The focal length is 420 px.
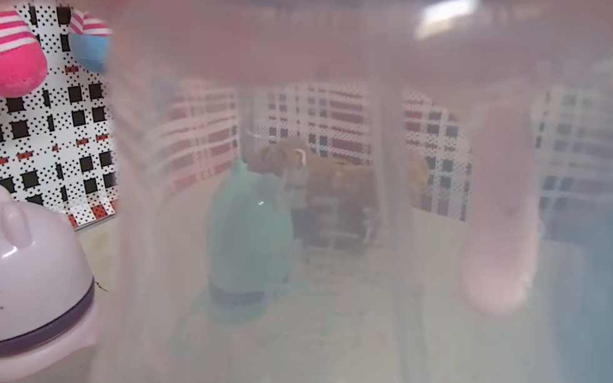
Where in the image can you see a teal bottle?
(249, 240)

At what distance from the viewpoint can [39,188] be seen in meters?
0.637

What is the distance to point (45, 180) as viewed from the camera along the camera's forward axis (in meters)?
0.640

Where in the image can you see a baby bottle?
[366,213]

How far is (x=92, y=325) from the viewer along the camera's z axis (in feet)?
0.833

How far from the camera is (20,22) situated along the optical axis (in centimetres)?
46.9

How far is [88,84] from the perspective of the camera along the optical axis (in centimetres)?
65.5

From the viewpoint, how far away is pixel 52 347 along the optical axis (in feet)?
0.778

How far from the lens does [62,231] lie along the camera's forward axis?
0.799 feet

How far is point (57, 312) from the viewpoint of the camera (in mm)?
235
